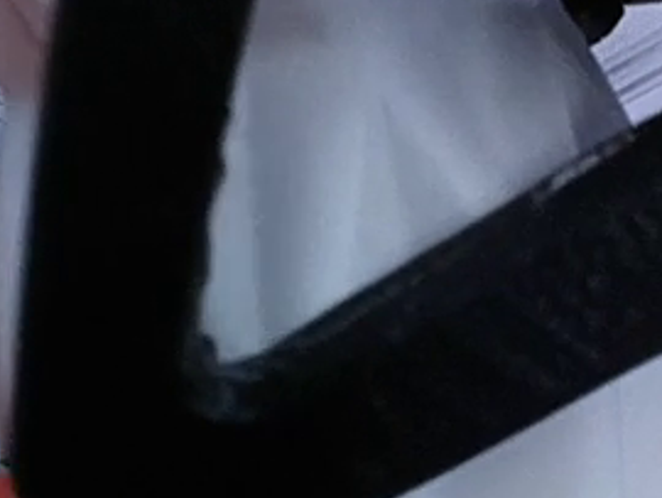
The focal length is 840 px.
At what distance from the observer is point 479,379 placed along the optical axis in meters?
0.05

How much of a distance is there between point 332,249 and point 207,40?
0.02 metres

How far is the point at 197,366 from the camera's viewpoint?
0.05 metres

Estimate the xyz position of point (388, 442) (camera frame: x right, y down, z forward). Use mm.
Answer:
(4, 12, 51)

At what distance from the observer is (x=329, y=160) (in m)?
0.06

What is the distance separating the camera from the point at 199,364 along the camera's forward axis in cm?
5.2

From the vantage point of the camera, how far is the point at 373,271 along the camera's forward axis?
57mm

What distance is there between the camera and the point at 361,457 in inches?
2.01

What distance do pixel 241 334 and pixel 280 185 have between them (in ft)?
0.04

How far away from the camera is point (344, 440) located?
0.167ft

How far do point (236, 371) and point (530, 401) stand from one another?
19mm

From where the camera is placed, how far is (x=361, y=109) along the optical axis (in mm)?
59

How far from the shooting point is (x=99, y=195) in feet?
0.16

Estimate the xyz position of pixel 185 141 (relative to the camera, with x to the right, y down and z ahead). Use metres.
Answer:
(-0.009, -0.007, 0.049)

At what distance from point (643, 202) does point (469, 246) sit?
11 millimetres

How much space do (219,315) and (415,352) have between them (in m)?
0.01

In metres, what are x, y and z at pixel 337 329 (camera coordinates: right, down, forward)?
(0.000, 0.005, 0.052)
